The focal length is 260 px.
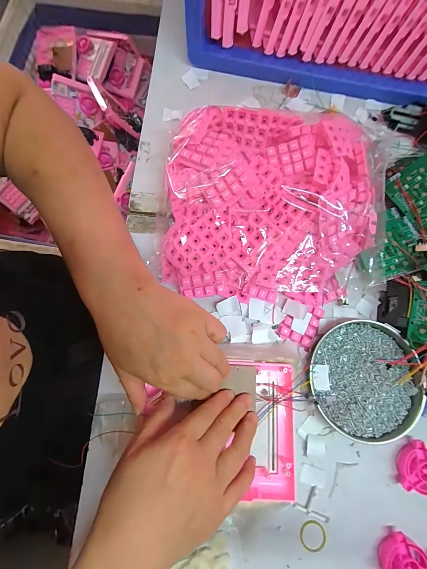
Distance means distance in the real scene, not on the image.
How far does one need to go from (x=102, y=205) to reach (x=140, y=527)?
25.5 centimetres

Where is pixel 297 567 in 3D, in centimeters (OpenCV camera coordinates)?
(9.2, 31.2, 28.3)

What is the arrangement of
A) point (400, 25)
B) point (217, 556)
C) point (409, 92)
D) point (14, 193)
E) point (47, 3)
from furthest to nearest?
point (47, 3), point (14, 193), point (409, 92), point (400, 25), point (217, 556)

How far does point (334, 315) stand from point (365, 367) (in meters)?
0.07

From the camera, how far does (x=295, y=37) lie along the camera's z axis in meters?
0.36

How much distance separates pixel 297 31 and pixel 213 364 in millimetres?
458

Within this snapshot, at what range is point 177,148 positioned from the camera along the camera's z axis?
318 millimetres

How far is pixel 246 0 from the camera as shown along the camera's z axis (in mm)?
342

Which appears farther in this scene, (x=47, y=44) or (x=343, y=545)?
(x=47, y=44)

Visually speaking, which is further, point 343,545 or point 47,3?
point 47,3

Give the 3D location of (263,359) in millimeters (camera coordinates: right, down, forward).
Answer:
(58, 87, 294)

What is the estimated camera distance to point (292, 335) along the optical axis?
326 millimetres

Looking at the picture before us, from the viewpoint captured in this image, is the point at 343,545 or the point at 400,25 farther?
the point at 400,25

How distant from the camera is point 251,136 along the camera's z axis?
329 millimetres

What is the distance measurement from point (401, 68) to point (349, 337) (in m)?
0.40

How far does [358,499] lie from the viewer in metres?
0.30

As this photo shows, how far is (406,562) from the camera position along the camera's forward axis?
0.28 m

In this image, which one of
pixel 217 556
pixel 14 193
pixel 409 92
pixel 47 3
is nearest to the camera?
pixel 217 556

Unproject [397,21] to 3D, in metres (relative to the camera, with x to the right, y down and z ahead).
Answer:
(0.240, -0.342, 0.334)

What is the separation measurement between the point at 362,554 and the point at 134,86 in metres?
1.19

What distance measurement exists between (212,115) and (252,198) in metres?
0.12

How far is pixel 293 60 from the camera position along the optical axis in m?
0.39

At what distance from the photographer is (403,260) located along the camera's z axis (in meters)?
0.33
